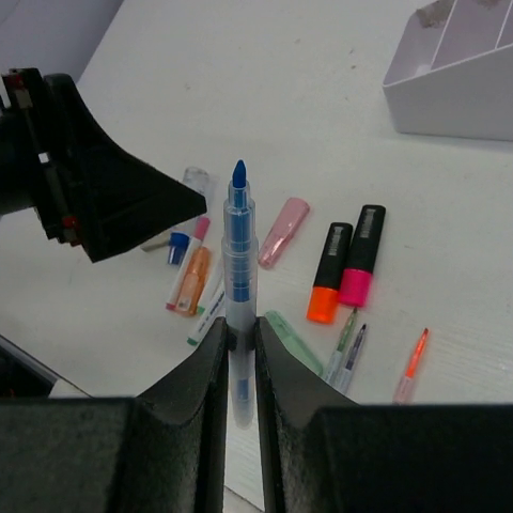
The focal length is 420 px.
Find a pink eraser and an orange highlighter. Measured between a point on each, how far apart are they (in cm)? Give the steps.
Pink eraser: at (294, 213), depth ≈ 46.0 cm
Orange highlighter: at (193, 280), depth ≈ 48.8 cm
Gap across the image ≈ 13.5 cm
Depth gap = 48.8 - 46.0 = 2.8 cm
Total distance = √(gap across the image² + depth gap²) = √(13.5² + 2.8²) = 13.8 cm
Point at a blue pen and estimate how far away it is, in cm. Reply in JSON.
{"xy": [239, 243], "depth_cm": 11.4}
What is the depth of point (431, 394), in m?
0.345
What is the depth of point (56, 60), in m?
0.815
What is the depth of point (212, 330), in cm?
12.9
